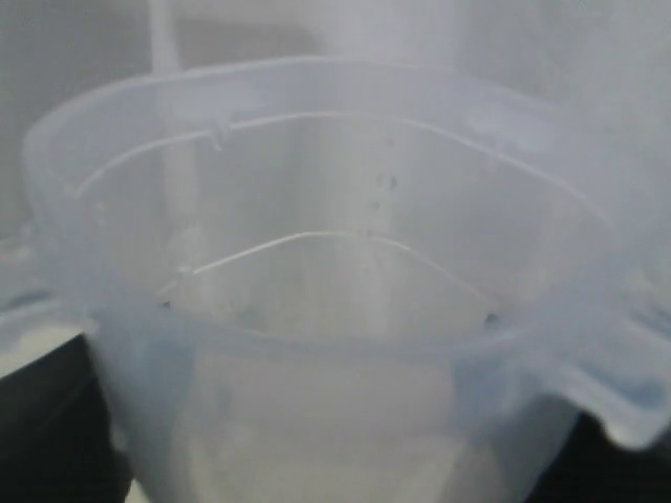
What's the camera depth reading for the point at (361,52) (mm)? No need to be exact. 300 mm.
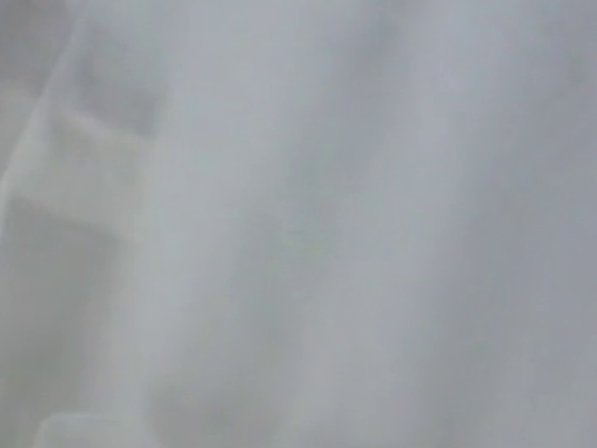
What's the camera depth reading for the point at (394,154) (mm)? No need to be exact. 724 mm.
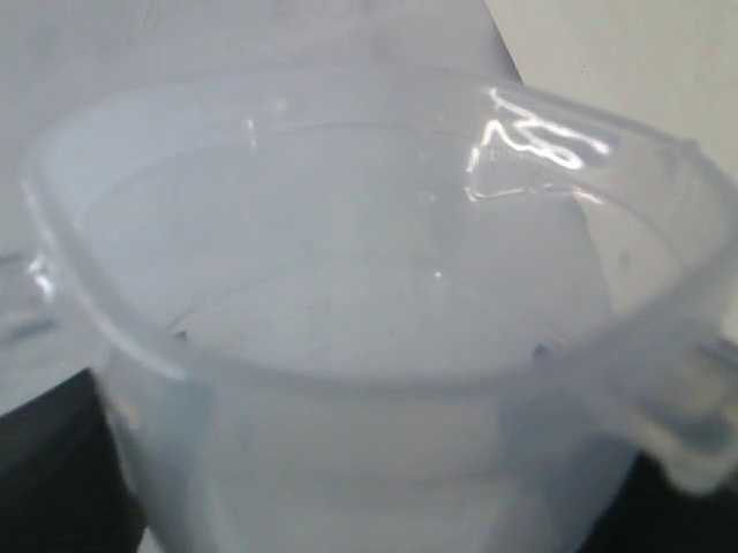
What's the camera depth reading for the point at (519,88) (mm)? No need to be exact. 522 mm.
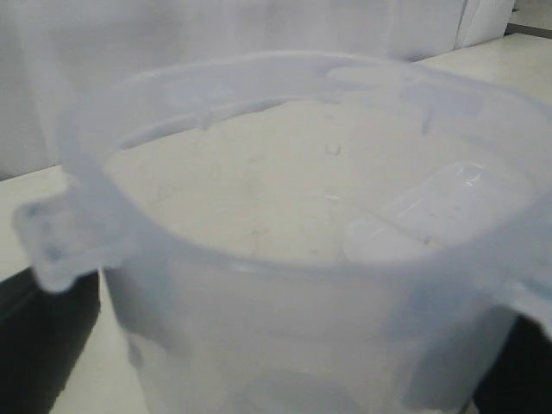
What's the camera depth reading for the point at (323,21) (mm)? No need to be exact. 557 mm.
